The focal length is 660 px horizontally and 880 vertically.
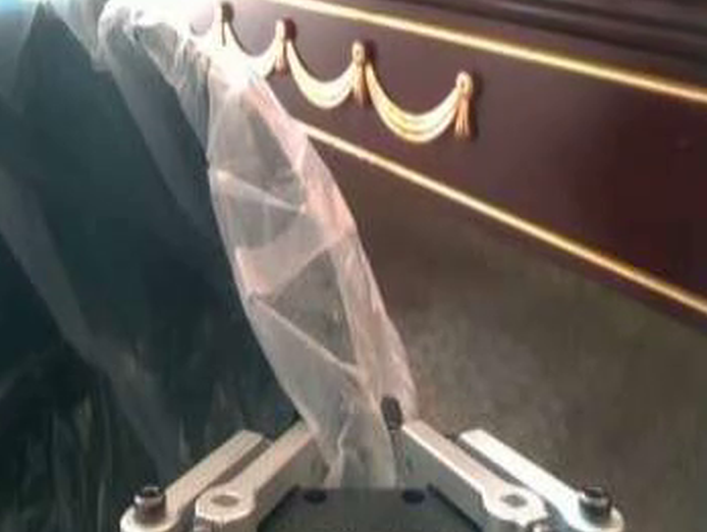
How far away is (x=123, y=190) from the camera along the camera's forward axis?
0.679 feet

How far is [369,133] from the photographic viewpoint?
586mm

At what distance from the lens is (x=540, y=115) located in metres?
0.459

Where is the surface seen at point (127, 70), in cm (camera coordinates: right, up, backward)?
(-6.8, 4.4, -19.3)

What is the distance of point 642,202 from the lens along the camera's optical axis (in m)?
0.429

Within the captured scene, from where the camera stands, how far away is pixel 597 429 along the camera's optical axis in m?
0.834

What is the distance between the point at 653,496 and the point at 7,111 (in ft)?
2.417

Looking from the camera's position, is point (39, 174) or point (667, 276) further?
point (667, 276)

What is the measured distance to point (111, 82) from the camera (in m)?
0.193

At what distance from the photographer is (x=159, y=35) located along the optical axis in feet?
0.632

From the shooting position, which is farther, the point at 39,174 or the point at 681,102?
the point at 681,102

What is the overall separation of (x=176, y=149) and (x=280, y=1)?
451 mm

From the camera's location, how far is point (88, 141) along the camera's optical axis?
19.8 centimetres

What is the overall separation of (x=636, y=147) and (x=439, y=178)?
0.162 meters

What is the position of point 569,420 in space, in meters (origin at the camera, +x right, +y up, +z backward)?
(0.262, -0.141, -0.846)

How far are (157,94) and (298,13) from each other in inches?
17.17

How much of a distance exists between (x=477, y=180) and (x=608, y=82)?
0.121 meters

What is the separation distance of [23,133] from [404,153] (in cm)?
39.8

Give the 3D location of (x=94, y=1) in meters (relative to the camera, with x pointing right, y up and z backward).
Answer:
(-0.078, 0.059, -0.191)

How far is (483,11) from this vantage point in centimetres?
46.2
